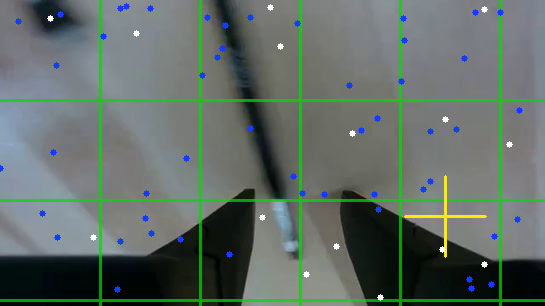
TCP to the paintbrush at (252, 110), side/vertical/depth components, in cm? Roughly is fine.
2 centimeters to the left; 4 centimeters up; 0 centimeters forward
